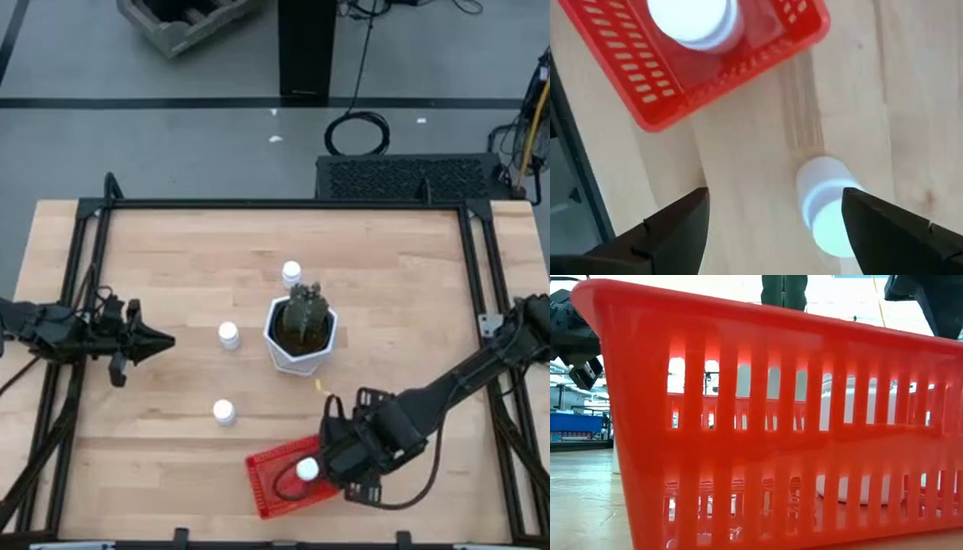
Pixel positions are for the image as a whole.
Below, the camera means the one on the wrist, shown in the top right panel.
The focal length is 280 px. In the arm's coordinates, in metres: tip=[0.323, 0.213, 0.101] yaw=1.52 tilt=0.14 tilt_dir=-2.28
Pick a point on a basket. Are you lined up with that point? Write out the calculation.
Basket: at (728, 79)
Going straight down, the gripper lands at: (776, 136)
Error right in the picture ~ -0.027 m
Error up in the picture ~ 0.043 m
Picture right, in the arm's axes = (cos(yaw), sin(yaw)) = (cos(1.52), sin(1.52)) = (0.051, 0.999)
Picture up, in the arm's axes = (-sin(yaw), cos(yaw)) = (-0.999, 0.051)
Move = error right * picture right + error up * picture up = -0.027 * (0.051, 0.999) + 0.043 * (-0.999, 0.051) = (-0.044, -0.025) m
New position = tip + move = (0.323, 0.213) + (-0.044, -0.025) = (0.279, 0.188) m
Distance to move = sqrt((-0.044)**2 + (-0.025)**2) = 0.051 m
Lined up (within 0.02 m)? 0.051 >= 0.02, so no
